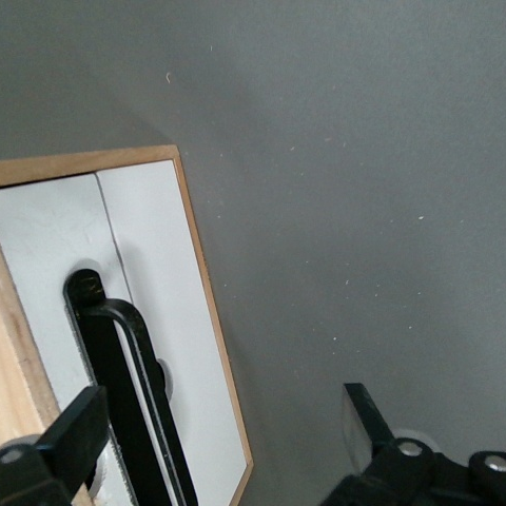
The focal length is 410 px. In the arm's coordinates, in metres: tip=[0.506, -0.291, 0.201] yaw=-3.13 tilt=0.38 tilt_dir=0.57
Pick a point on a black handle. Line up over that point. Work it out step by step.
Black handle: pixel (128, 401)
Going straight down, the gripper lands at: (318, 261)
Offset right in the image ≈ -0.090 m
Offset up in the image ≈ -0.051 m
Image right, in the arm's axes = (cos(yaw), sin(yaw)) = (cos(-3.13), sin(-3.13)) = (-1.000, -0.012)
Image up, in the arm's axes = (-sin(yaw), cos(yaw)) = (0.012, -1.000)
Move = offset right * image right + offset up * image up = -0.090 * (-1.000, -0.012) + (-0.051) * (0.012, -1.000) = (0.089, 0.052) m
Goal = tip + move = (0.506, -0.291) + (0.089, 0.052) = (0.595, -0.239) m
Length of the move = sqrt(0.089^2 + 0.052^2) = 0.103 m
Already lined up (within 0.02 m)? 0.103 >= 0.02, so no
